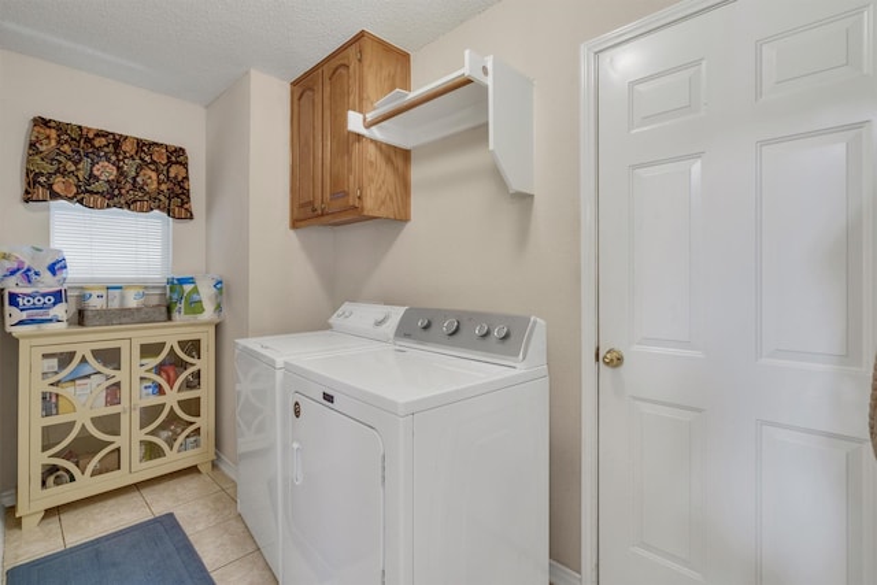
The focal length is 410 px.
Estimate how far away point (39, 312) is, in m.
2.029
